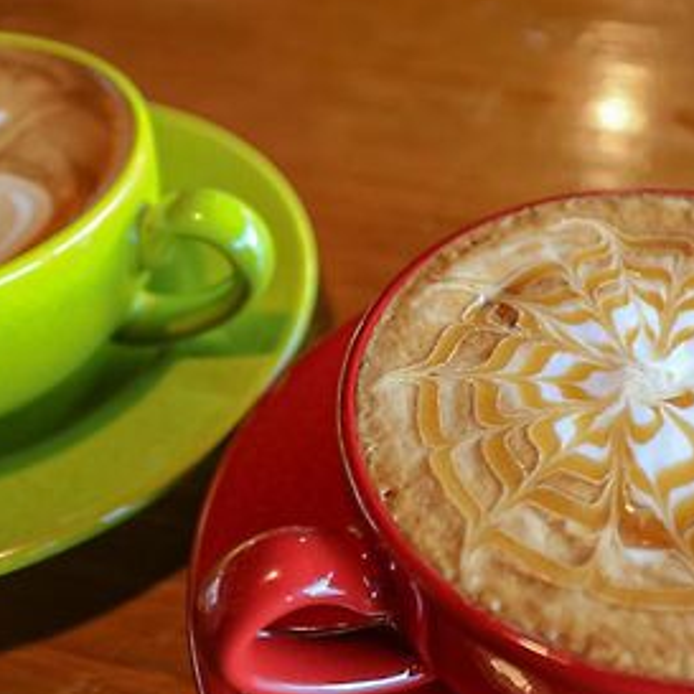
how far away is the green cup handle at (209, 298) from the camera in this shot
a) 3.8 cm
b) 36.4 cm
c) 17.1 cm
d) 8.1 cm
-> b
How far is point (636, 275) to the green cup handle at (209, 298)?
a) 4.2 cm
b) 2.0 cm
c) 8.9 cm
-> c
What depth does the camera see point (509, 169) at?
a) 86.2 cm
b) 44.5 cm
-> b
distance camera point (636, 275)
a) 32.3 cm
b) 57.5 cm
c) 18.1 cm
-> a
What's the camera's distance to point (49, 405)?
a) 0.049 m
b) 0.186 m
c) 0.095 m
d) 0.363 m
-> d
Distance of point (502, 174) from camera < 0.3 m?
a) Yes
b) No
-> b
